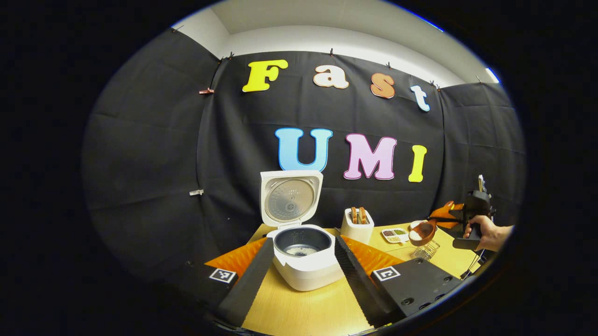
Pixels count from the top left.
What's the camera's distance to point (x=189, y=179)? 0.715 meters
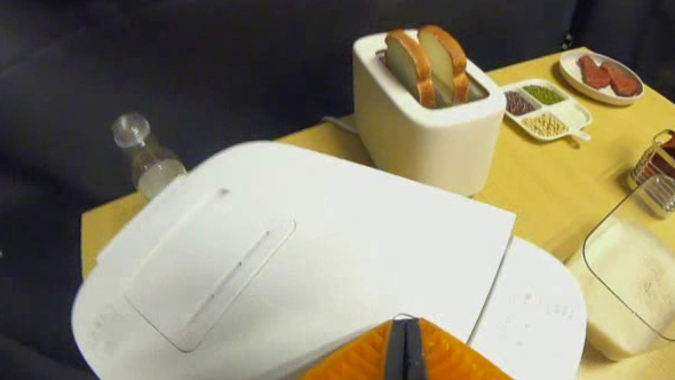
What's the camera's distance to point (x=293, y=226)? 0.208 meters
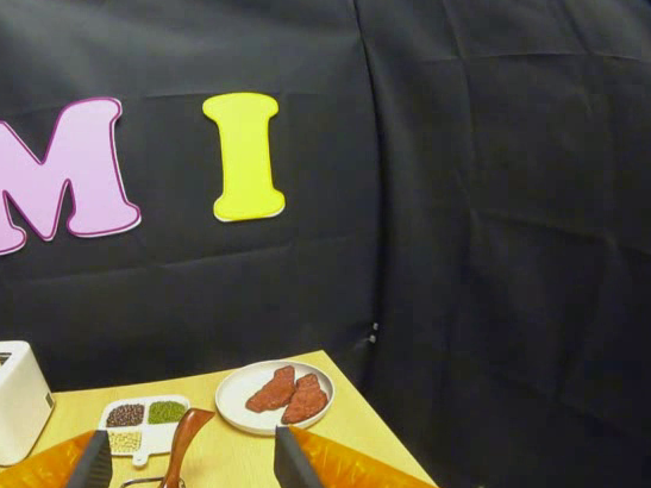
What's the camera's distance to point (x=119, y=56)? 0.619 meters
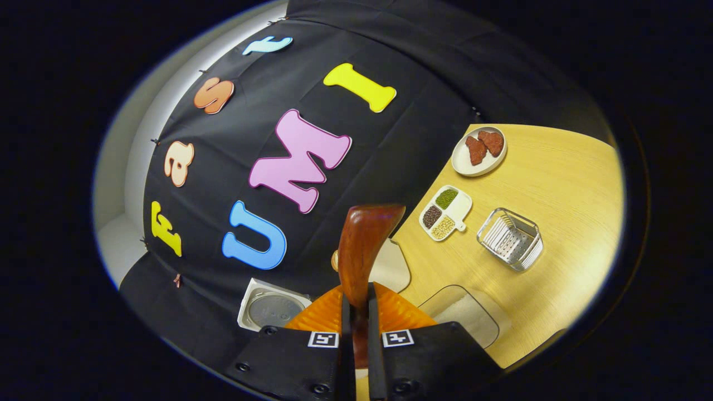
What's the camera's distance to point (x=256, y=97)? 0.529 meters
